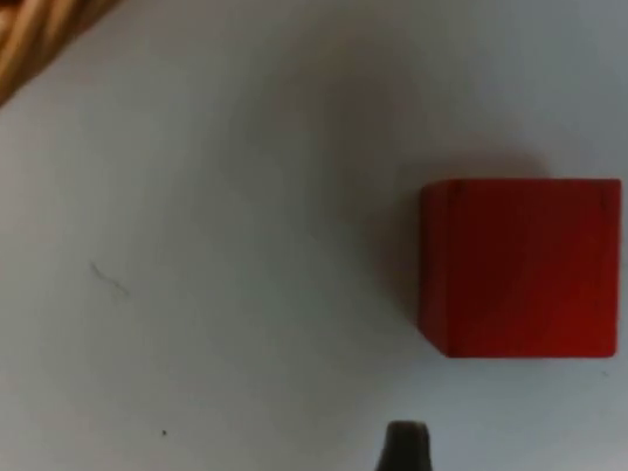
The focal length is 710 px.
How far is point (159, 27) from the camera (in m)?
0.226
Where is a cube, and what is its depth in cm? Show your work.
Pixel: (520, 269)
Edges: (519, 179), (519, 357)
Span in the image = 357 - 179 = 178 px
Real span ≈ 4.7 cm
Depth = focal length * real span / span in the image = 710 * 4.7 / 178 = 18.7 cm
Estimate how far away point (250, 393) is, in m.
0.235
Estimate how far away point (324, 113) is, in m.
0.232
